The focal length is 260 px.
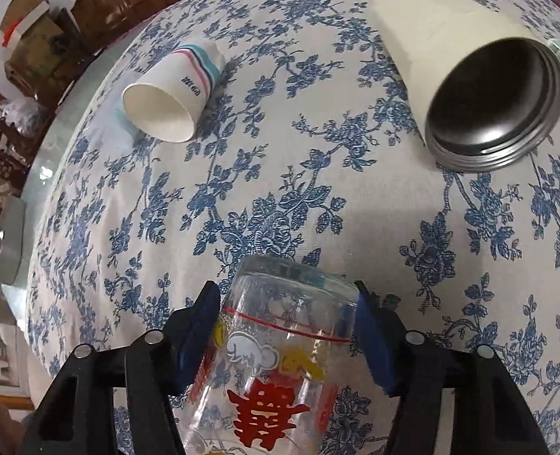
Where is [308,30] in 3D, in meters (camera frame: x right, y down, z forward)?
(0.028, -0.199, 0.205)

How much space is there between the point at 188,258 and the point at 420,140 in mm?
167

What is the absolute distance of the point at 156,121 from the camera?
0.19 meters

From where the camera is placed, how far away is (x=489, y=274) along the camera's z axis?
0.10m

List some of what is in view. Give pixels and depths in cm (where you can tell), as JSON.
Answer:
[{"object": "clear glass cup", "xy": [273, 363]}, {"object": "cream cup", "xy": [470, 86], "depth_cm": 10.3}, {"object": "floral tablecloth", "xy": [285, 192], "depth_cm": 15.4}, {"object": "paper cup", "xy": [170, 97], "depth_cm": 16.7}]

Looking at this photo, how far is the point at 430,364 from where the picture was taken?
2.37 inches

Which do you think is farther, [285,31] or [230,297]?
[285,31]

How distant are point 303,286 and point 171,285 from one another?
112mm

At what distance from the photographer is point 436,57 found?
2.81 inches

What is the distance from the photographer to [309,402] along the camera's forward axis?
0.07 metres

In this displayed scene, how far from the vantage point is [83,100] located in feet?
1.37

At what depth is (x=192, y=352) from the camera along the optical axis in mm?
76

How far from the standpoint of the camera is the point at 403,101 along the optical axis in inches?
5.77

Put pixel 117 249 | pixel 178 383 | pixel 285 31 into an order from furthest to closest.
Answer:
pixel 285 31 → pixel 117 249 → pixel 178 383

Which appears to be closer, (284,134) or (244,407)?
(244,407)

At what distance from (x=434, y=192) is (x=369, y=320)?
83 mm

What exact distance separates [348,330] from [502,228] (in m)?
0.11

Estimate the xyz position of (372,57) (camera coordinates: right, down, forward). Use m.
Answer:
(0.075, -0.138, 0.167)
